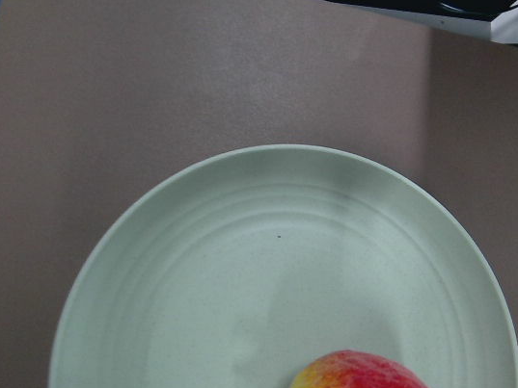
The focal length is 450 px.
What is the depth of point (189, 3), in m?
0.262
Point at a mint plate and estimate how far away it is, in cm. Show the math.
Pixel: (237, 294)
Endpoints: (70, 291), (502, 291)
Size in pixels = 502 - 70 = 432 px
Real size ≈ 21.6 cm
Distance = focal length * real size / size in pixels = 450 * 21.6 / 432 = 22.5 cm
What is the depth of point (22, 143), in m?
0.236
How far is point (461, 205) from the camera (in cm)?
27.1
